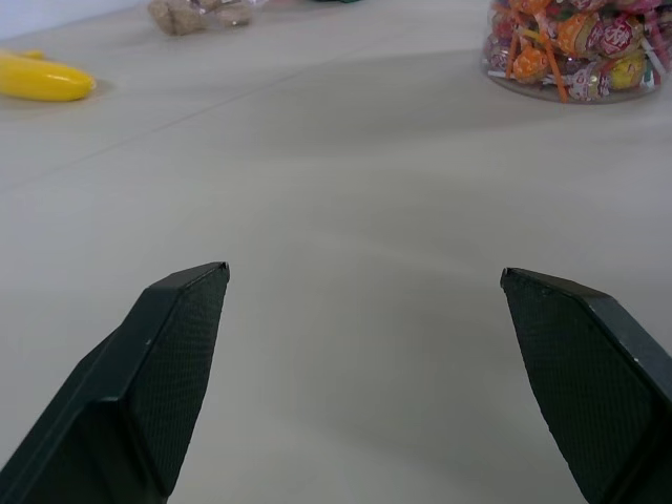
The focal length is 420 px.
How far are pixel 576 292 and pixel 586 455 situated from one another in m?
0.028

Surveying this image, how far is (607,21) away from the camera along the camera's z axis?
0.278 meters

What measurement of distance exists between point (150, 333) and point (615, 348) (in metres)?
0.072

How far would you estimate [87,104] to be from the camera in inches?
15.52

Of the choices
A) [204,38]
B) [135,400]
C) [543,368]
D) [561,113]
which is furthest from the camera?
[204,38]

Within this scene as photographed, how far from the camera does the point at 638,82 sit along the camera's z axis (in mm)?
306

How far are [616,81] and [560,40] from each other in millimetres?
54

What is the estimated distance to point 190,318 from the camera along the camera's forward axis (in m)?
0.077

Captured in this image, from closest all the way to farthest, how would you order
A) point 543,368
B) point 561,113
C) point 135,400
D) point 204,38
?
point 135,400 < point 543,368 < point 561,113 < point 204,38

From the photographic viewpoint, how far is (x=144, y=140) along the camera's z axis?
1.088 ft

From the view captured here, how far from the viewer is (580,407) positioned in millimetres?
71

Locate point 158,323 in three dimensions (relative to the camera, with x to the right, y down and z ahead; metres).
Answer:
(-0.028, 0.011, 0.066)

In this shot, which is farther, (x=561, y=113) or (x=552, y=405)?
(x=561, y=113)

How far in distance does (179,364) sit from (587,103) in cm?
36.0

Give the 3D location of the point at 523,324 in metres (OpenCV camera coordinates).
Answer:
(0.043, 0.016, 0.093)

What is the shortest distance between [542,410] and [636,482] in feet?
0.076

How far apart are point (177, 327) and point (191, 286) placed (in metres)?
0.011

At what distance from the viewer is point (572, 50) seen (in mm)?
294

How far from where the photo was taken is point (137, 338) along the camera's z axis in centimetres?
6.4

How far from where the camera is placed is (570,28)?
0.945 ft

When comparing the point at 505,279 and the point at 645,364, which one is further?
the point at 505,279

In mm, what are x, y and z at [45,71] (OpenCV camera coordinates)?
(-266, -168, 382)

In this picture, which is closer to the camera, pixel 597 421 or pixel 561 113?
pixel 597 421
